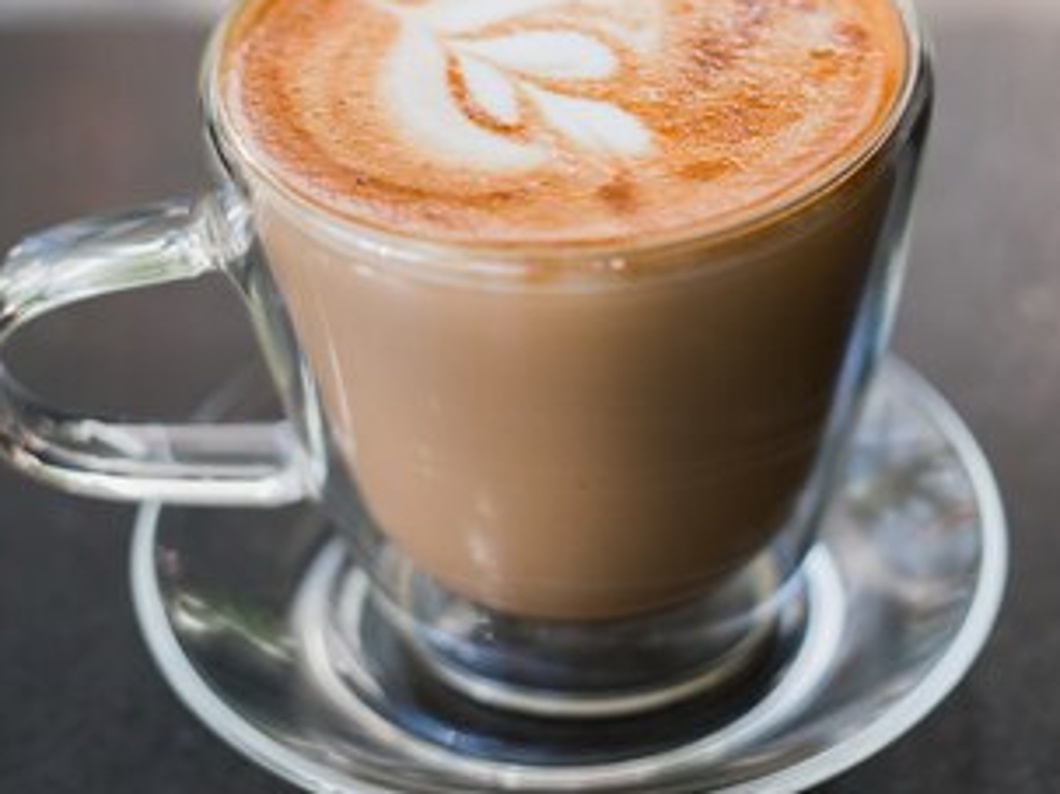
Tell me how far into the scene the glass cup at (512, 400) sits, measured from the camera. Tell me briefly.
It's roughly 54.0 centimetres from the lens.
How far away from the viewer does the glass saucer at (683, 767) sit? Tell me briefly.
55.4 centimetres.
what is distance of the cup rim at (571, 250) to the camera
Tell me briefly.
The depth is 52.4 centimetres.
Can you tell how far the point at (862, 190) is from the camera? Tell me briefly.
54.3 centimetres, roughly.
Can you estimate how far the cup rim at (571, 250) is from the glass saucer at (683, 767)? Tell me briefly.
That's roughly 7.4 centimetres.
